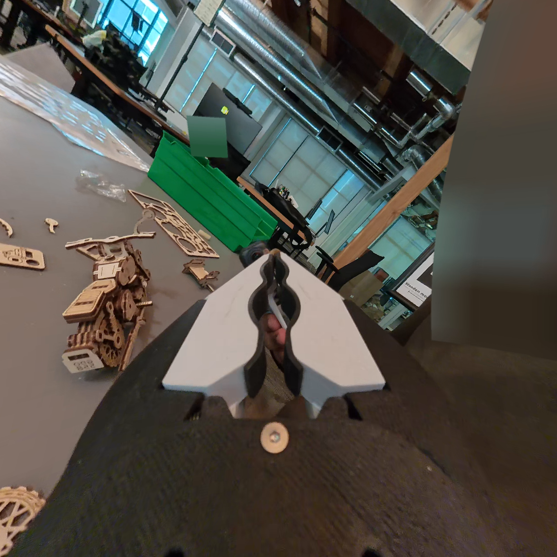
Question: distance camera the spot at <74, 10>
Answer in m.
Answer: ~2.782 m

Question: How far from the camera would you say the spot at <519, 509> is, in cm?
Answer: ~13.8 cm

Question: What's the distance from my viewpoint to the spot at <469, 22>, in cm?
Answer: ~183.8 cm

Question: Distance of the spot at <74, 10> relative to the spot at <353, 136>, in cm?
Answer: ~447.5 cm

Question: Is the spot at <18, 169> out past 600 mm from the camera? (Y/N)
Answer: N

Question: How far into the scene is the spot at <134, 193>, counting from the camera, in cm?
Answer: ~40.7 cm

